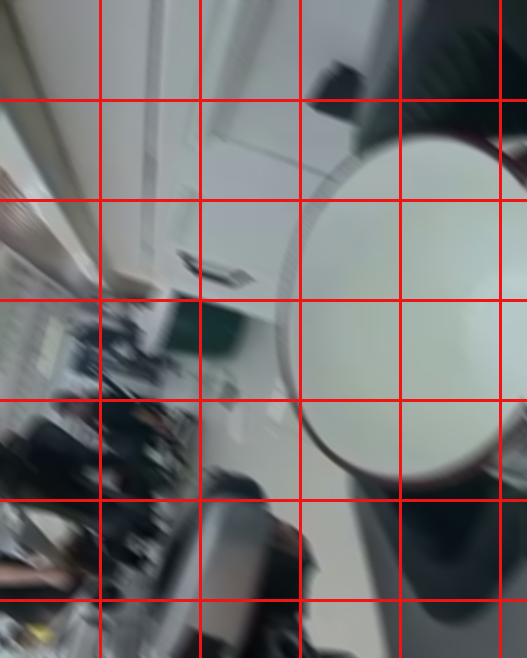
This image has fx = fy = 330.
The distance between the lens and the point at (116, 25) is 129 mm.
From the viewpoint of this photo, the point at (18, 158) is 222 mm away.
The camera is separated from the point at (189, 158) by 264 mm.
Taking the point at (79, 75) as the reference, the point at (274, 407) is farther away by 1485 mm.
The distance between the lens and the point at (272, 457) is 1533 mm.
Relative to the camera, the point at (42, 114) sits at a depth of 204 mm.
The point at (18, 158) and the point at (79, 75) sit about 111 mm from each other.
